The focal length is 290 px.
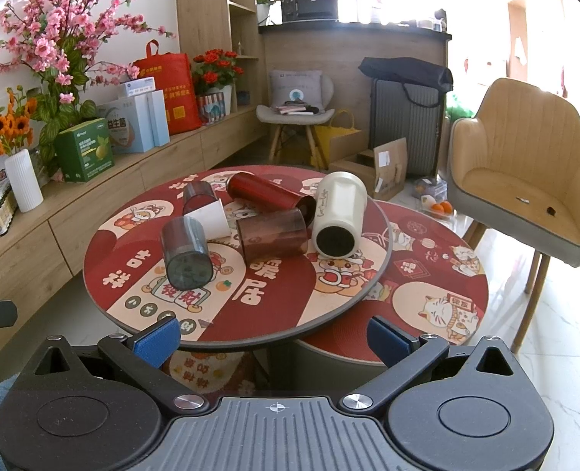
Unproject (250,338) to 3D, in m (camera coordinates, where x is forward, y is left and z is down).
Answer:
(0.291, 0.042, 0.110)

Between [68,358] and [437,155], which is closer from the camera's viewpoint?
[68,358]

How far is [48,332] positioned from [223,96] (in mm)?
1397

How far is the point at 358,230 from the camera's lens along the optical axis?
1.247ft

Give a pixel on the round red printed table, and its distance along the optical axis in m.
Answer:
(280, 308), 0.329 m

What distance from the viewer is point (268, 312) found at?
12.72 inches

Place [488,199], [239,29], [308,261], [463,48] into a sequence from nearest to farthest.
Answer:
[308,261] → [488,199] → [239,29] → [463,48]

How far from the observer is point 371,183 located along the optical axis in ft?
4.555

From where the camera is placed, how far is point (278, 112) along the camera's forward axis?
1.566m

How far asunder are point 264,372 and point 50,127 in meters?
0.965

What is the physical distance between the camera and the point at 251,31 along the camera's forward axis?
5.397ft

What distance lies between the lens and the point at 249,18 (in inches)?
62.01

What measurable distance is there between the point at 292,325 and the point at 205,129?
4.161 ft

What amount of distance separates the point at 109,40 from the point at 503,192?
168.3 centimetres

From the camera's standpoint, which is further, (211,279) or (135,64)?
(135,64)

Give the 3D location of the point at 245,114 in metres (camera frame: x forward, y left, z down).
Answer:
(1.682, 0.272, -0.765)

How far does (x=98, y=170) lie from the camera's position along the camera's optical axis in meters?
0.800

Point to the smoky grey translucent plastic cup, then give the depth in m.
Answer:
(187, 253), 0.327 m

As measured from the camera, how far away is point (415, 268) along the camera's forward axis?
1.555ft
